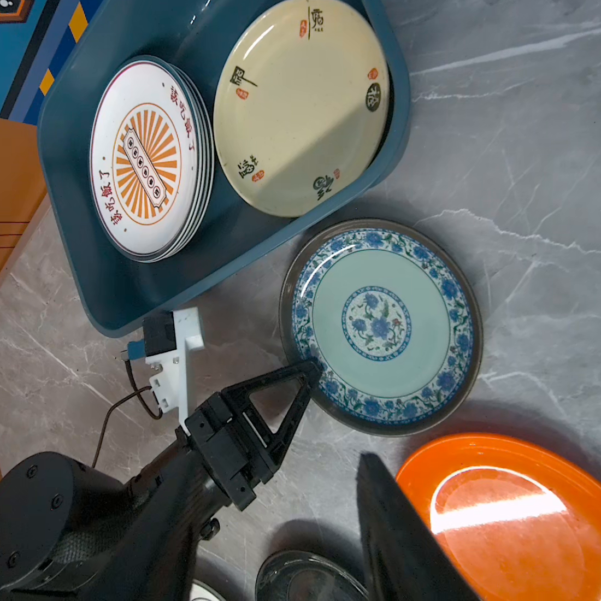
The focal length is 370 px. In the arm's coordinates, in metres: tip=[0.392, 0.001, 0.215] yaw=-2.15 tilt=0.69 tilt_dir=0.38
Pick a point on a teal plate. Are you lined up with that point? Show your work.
Teal plate: at (382, 325)
Going straight down, the gripper lands at: (432, 314)
Offset right in the image ≈ -0.036 m
Offset up in the image ≈ -0.013 m
Image right, in the arm's axes = (cos(yaw), sin(yaw)) = (cos(-2.15), sin(-2.15)) = (-0.547, -0.837)
Image up, in the arm's axes = (-sin(yaw), cos(yaw)) = (0.837, -0.547)
Move = offset right × image right + offset up × image up = -0.036 × (-0.547, -0.837) + (-0.013) × (0.837, -0.547) = (0.009, 0.037) m
Target = tip + move = (0.392, 0.001) + (0.009, 0.037) = (0.401, 0.038) m
Distance to move = √(0.009² + 0.037²) = 0.038 m
Lined up (within 0.02 m)? 0.038 ≥ 0.02, so no
